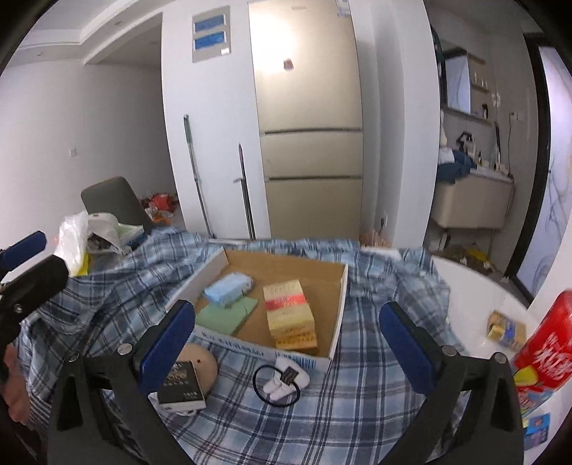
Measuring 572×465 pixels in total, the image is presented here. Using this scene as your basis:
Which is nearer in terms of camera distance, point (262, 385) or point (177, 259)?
point (262, 385)

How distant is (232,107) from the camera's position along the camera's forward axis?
1.385m

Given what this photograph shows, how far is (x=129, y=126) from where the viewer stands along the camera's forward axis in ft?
7.303

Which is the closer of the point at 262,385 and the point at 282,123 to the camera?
the point at 262,385

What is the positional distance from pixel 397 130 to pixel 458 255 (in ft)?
4.206

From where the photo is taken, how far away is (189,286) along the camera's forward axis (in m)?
0.331

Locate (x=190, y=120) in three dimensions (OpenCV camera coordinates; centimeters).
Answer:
(-75.5, -94.6, 145.6)

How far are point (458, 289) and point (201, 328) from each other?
0.445m

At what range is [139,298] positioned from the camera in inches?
13.31

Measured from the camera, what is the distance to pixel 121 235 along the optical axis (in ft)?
1.669

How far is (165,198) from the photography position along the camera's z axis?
2.716 metres

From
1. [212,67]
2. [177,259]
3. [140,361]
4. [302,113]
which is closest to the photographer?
[140,361]

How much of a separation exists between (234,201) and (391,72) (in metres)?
1.527

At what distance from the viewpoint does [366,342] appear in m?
0.261

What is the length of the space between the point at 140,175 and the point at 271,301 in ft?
10.891

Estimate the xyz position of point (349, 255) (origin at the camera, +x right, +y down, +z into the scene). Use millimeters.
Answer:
(119, 31, 395)

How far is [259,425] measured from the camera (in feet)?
0.564
